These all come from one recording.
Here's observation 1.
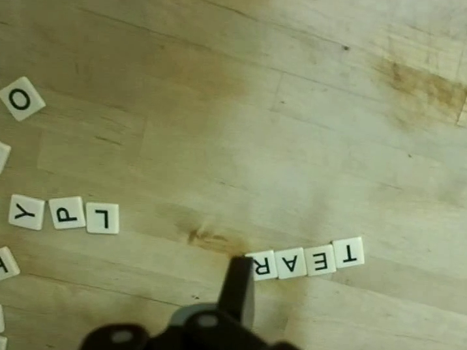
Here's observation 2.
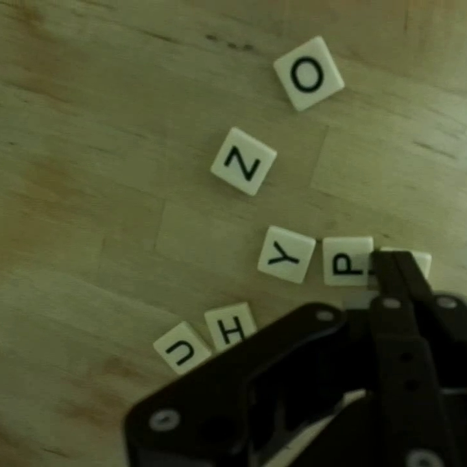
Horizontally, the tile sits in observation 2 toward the right.
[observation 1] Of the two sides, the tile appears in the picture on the left.
